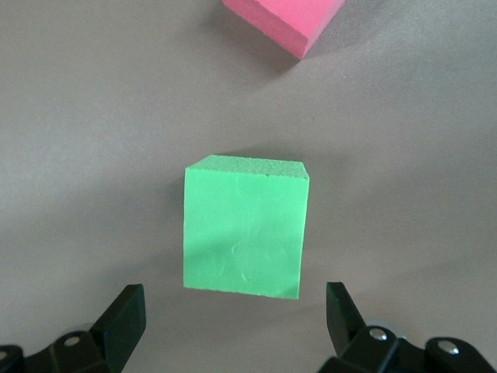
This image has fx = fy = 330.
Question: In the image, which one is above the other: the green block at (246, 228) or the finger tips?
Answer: the green block at (246, 228)

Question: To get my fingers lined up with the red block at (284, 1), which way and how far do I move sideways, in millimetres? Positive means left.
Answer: -22

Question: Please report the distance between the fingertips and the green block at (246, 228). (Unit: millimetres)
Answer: 37

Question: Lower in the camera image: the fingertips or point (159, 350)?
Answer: point (159, 350)

